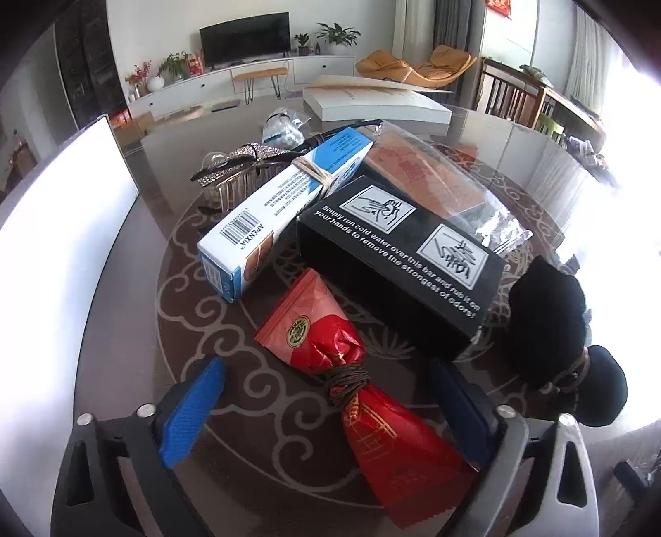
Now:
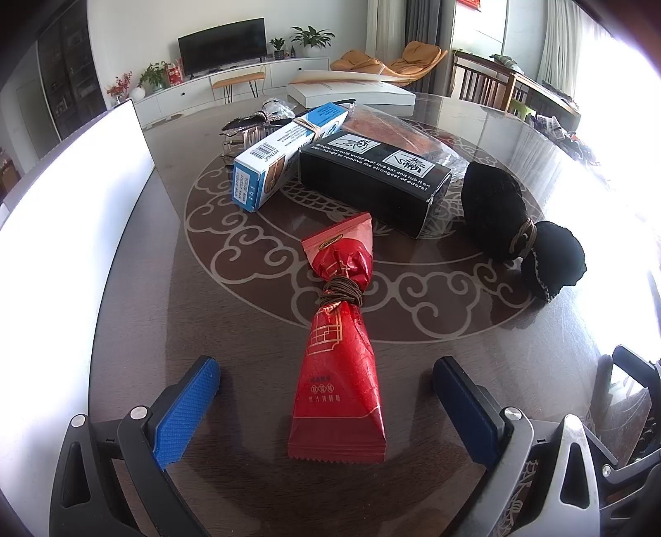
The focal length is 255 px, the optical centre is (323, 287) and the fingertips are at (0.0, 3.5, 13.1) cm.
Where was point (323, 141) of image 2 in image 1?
[334, 201]
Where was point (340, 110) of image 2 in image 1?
[362, 140]
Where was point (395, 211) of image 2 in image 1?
[424, 332]
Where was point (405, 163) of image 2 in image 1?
[449, 257]
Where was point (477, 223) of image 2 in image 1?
[522, 339]
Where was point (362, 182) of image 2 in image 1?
[384, 286]
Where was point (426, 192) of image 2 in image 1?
[473, 322]
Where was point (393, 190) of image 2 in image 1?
[428, 313]
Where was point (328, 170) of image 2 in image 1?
[338, 255]
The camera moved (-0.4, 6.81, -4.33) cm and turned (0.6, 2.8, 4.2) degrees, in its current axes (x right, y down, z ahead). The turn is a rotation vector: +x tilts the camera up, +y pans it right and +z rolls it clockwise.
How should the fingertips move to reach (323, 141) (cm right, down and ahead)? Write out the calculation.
Match in image 1: (334, 201)
Lens distortion: too large to triangulate
Depth ≈ 17.4 cm
Right of the camera ≈ 0.0 cm
Down from the camera ≈ -11.2 cm
Offset = (right, down, depth) - fingertips = (0.0, -11.2, 17.4) - (0.0, 3.5, 13.1) = (0.0, -14.7, 4.3) cm
Between the fingers? no
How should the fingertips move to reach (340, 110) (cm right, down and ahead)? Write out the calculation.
Match in image 1: (362, 140)
Lens distortion: too large to triangulate
Depth ≈ 20.5 cm
Right of the camera ≈ 1.7 cm
Down from the camera ≈ -17.3 cm
Offset = (right, down, depth) - fingertips = (1.7, -17.3, 20.5) - (0.0, 3.5, 13.1) = (1.7, -20.8, 7.4) cm
Between the fingers? no
